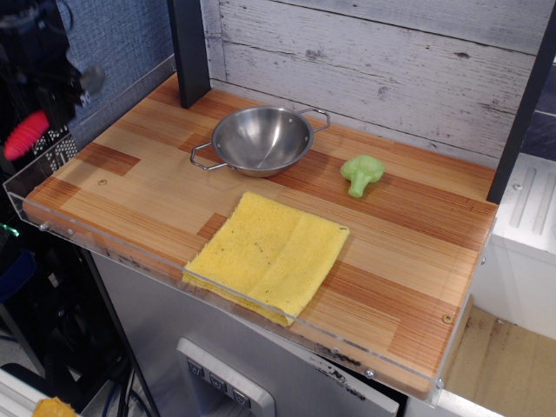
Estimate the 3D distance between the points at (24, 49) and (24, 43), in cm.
0.5
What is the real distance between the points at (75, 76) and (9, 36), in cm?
5.6
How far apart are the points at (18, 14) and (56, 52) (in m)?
0.050
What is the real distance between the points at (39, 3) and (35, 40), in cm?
2.9
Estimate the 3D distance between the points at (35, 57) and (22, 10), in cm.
4.0
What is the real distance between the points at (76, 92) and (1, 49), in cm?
7.7
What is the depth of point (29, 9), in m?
0.410
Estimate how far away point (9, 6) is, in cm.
39.7
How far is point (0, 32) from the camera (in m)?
0.417
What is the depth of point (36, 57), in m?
0.432
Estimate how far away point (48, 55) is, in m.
0.443
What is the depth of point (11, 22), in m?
0.398
